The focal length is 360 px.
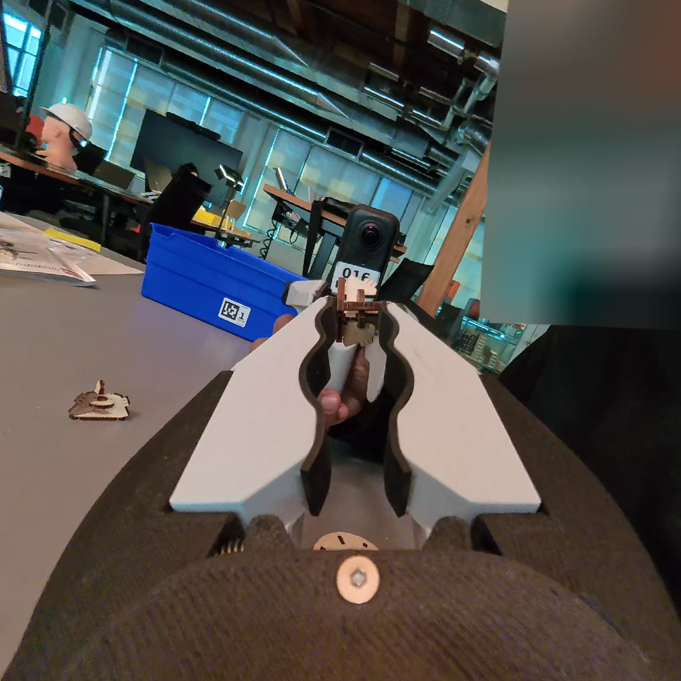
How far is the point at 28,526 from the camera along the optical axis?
0.164 m

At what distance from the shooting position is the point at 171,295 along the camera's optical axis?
52.5 centimetres

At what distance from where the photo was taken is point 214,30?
441.1cm

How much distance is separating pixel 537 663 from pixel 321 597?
2.7cm

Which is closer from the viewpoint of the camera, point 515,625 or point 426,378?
point 515,625

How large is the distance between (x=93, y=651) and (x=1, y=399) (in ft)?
0.822

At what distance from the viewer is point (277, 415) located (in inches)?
3.25

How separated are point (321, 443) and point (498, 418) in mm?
40

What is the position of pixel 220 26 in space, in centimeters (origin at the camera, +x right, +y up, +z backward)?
(-141.2, 374.2, -434.4)

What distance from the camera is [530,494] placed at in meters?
0.064

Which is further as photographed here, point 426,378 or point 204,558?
point 426,378

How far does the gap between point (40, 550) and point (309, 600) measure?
0.546 feet

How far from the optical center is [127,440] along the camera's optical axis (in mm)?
237

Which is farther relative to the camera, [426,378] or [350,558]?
[426,378]

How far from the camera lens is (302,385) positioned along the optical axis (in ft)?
0.296

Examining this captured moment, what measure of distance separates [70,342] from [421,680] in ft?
1.222

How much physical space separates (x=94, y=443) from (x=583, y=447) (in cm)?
31.8

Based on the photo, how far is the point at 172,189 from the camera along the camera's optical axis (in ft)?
7.157

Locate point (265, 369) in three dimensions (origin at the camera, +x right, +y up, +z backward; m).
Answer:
(-0.019, -0.008, -0.097)

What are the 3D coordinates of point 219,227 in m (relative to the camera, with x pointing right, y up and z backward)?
(-1.288, 1.225, -3.985)

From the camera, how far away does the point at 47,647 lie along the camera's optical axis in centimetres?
5.0
